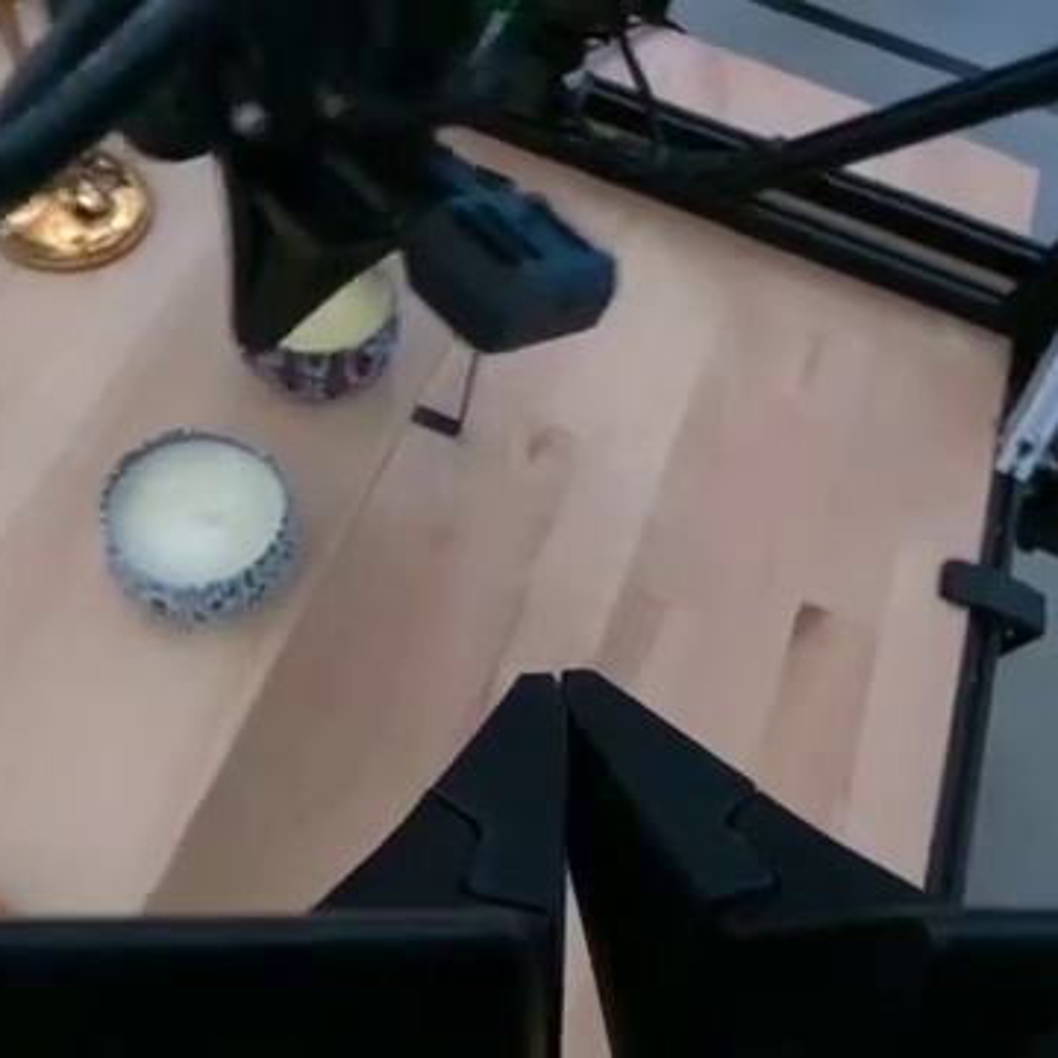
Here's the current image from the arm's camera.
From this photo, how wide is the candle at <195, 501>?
Close to 5.9 centimetres.
